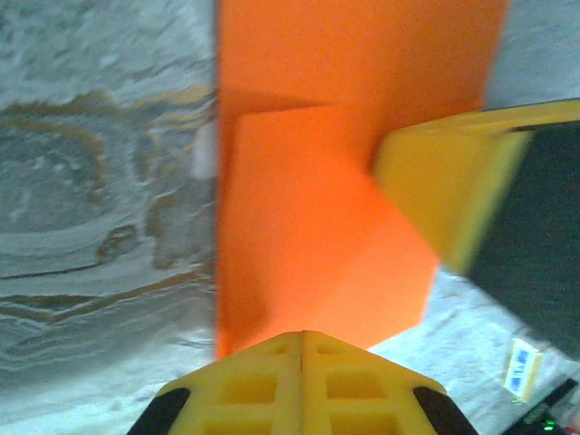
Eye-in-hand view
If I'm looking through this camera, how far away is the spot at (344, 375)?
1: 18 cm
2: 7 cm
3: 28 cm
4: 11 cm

2

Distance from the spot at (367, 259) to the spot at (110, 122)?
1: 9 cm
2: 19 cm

1

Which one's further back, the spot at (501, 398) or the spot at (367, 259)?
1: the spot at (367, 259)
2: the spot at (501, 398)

2

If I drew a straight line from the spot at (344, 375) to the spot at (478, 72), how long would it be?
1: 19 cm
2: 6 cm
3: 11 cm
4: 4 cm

3

